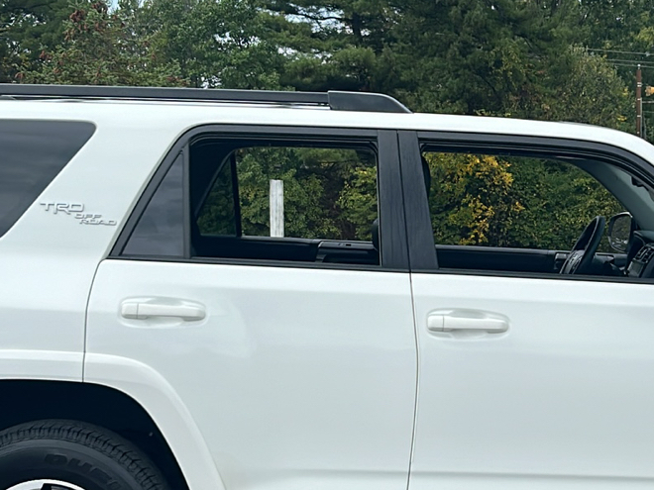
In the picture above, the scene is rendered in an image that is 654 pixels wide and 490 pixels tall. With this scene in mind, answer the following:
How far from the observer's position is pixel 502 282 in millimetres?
4028

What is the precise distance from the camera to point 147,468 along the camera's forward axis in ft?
13.3

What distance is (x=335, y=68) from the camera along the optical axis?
31849 millimetres

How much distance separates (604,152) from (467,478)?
1273 mm

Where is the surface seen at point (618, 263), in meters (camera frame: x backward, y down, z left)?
(-4.83, 0.08, -1.21)

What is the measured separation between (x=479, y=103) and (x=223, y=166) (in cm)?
2909

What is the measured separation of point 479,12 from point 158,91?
95.1ft

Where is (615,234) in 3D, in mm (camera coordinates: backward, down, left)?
(-5035, -48, -1252)

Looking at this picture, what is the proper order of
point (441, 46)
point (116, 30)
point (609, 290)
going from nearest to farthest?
point (609, 290)
point (441, 46)
point (116, 30)

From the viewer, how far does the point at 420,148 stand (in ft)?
14.0

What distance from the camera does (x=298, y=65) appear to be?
3161 centimetres

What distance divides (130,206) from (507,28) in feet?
100

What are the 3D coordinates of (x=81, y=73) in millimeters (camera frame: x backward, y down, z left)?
(-36416, -5128, 7270)

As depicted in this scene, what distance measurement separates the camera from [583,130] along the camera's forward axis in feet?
14.1

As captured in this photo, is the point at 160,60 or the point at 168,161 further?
the point at 160,60

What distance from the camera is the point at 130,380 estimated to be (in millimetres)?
4027

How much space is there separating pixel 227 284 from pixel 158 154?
0.55 metres

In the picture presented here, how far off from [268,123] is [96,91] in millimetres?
673

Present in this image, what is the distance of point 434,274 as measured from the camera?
405cm

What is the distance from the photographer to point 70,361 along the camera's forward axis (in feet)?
13.3

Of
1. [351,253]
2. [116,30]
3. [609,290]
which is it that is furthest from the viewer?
[116,30]

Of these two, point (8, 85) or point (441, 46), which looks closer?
point (8, 85)

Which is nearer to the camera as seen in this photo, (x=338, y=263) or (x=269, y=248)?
(x=338, y=263)
